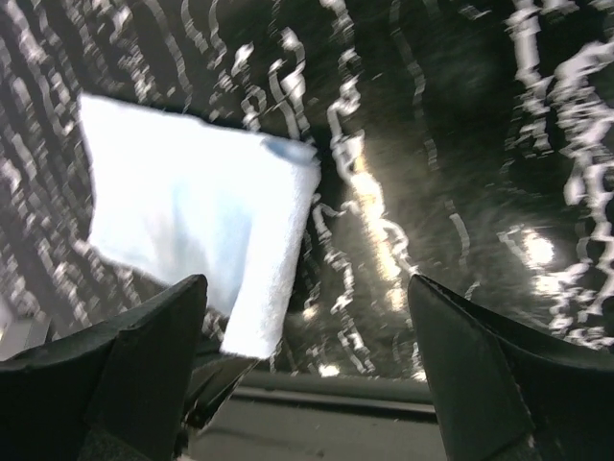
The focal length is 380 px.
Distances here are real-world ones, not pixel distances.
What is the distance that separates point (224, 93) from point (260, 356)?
21.2cm

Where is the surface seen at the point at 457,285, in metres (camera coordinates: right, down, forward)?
(0.105, 0.037, 0.269)

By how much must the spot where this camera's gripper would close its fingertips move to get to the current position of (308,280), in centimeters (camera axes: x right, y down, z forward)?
(0.0, 2.1, 17.9)

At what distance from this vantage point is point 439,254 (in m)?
0.266

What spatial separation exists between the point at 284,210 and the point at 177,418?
0.154m

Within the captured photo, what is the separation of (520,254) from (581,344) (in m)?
0.072

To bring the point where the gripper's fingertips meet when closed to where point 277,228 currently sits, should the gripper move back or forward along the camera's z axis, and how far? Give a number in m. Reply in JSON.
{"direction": "forward", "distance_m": 0.109}

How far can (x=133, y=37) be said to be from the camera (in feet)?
1.050

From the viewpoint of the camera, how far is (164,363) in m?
0.105

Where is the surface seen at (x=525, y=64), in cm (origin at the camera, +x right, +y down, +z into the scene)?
(11.9, -9.4, 20.5)

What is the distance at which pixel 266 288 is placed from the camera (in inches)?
11.02

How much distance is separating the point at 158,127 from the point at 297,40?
144 millimetres

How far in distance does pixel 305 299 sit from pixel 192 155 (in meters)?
0.159

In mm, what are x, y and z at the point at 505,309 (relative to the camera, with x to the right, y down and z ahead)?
(135, 52, 259)

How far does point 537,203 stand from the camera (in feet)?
0.743

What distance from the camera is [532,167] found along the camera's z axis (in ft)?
0.726

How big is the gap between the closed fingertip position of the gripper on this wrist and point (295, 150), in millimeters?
144

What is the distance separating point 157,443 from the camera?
101 mm

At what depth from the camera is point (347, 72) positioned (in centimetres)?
25.0

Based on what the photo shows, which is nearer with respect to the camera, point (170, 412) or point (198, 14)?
point (170, 412)

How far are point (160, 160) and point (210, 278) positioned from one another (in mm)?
117

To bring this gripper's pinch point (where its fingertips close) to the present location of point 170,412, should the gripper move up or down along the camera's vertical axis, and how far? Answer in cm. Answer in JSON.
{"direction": "down", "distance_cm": 3.3}

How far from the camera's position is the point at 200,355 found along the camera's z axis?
296 mm

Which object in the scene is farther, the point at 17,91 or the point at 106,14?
the point at 17,91

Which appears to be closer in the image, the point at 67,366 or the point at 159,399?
the point at 67,366

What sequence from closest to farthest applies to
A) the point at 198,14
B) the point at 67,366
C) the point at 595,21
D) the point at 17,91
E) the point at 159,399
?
the point at 67,366 < the point at 159,399 < the point at 595,21 < the point at 198,14 < the point at 17,91

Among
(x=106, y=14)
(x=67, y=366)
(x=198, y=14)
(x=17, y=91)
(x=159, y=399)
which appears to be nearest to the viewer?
(x=67, y=366)
